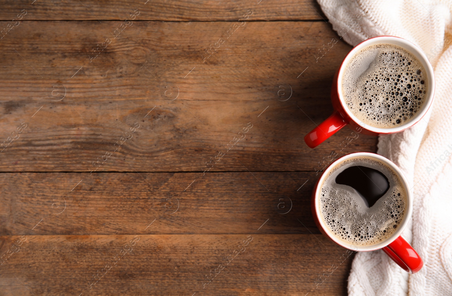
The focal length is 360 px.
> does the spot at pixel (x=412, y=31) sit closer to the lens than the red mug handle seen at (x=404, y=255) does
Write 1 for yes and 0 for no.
0
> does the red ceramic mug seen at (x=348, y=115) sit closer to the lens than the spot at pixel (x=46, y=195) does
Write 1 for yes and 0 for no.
1
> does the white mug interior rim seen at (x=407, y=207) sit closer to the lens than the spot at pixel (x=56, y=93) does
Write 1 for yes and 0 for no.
1
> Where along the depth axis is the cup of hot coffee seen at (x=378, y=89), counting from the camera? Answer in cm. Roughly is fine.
30 cm.
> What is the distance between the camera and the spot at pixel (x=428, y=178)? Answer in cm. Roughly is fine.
33 cm.
